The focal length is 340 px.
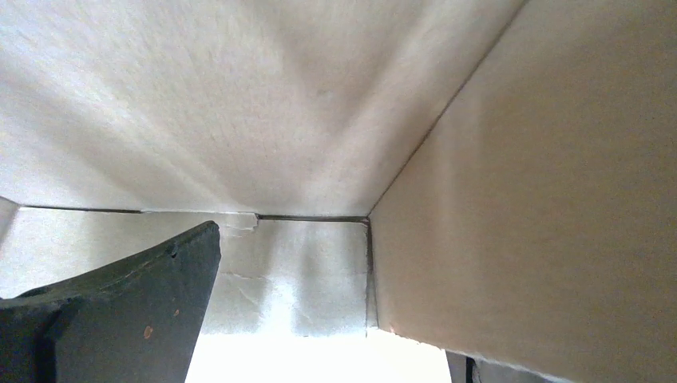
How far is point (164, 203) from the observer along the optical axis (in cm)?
17.5

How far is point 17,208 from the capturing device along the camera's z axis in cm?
17.7

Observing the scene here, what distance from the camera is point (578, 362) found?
57mm

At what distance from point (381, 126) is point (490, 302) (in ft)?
0.20

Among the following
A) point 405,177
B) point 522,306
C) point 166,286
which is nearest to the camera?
point 522,306

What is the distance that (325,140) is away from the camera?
0.12 m

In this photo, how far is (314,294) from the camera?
18.7cm

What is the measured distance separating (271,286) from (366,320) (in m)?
0.06

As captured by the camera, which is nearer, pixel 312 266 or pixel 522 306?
pixel 522 306

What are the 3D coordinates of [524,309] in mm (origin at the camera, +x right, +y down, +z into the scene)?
(39, 25, 69)

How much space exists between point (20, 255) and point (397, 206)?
193 millimetres

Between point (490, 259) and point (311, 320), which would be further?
point (311, 320)

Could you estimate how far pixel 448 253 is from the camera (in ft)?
0.35

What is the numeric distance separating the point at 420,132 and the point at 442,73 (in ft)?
0.09

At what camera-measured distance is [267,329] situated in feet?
0.60

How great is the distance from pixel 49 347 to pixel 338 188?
0.375 ft

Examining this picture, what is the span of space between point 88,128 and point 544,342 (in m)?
0.14

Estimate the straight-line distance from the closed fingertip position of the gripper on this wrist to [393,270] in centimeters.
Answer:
4.0

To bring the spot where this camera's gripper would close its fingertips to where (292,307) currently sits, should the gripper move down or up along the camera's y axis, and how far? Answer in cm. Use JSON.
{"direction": "down", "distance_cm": 4.6}

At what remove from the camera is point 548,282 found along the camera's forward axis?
0.216 feet

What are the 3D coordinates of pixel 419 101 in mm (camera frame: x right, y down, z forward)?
(25, -26, 102)

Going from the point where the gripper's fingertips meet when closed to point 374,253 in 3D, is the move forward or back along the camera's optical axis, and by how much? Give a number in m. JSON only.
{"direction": "forward", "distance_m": 0.037}

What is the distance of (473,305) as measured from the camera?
9.3cm

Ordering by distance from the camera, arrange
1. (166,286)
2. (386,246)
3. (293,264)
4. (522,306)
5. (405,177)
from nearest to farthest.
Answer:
(522,306) → (166,286) → (405,177) → (386,246) → (293,264)

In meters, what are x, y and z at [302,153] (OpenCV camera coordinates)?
(-0.012, -0.013, 0.129)

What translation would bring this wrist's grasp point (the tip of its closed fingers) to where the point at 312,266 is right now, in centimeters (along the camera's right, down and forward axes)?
(-0.6, 2.4, 3.9)

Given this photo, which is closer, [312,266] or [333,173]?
[333,173]
